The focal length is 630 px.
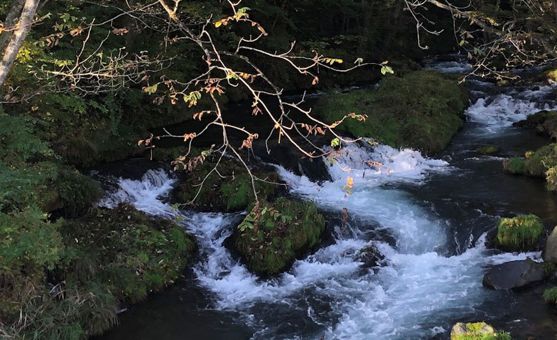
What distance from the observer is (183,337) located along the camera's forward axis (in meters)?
9.82

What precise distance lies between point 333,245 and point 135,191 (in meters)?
4.31

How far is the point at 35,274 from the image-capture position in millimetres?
9836

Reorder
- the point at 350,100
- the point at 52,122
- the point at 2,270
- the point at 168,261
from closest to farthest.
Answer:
1. the point at 2,270
2. the point at 168,261
3. the point at 52,122
4. the point at 350,100

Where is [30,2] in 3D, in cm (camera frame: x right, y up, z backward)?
(-279, 192, -779)

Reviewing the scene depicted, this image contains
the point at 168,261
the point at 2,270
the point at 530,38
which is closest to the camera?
the point at 2,270

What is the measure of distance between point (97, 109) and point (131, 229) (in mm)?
4844

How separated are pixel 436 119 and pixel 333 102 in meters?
3.35

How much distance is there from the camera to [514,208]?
13.4 meters

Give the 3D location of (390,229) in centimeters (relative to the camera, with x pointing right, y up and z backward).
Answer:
(232, -124, -1281)

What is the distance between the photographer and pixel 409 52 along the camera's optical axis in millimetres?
29298

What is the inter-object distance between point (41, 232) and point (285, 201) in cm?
492

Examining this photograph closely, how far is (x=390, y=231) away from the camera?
1275 centimetres

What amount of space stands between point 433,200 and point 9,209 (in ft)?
28.4

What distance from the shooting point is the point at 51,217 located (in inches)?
470

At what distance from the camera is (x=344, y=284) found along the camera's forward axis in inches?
441

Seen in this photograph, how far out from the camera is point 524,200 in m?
13.8

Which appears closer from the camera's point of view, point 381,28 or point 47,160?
point 47,160

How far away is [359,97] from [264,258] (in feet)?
32.8

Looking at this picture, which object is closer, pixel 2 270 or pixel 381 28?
pixel 2 270

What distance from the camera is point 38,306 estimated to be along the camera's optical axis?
9.66m

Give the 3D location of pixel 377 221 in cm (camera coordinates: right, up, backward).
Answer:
(210, -109, -1311)

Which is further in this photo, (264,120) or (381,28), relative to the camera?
(381,28)
